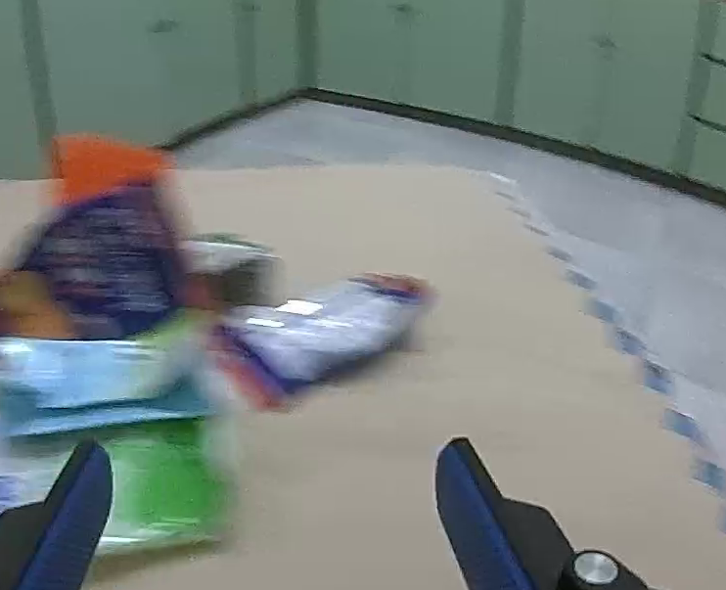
Tell me which of point (504, 567) and point (486, 389) is more distant from the lens. -> Point (486, 389)
Would you say point (506, 520) lies more than 0.07 m from where the camera is? Reply YES or NO. -> YES
More than 4 m between the camera and point (596, 163)? Reply YES or NO. -> NO
If I'm looking through this camera, how far away is point (245, 38)? -> 2.21 m
Need depth of point (420, 120) from the camera. -> 2.53 m
Work out how far point (431, 144) is from the camera's viewpoint. -> 2.27 m
What's the spatial distance between point (596, 163) and point (486, 389)? -> 2.15 m
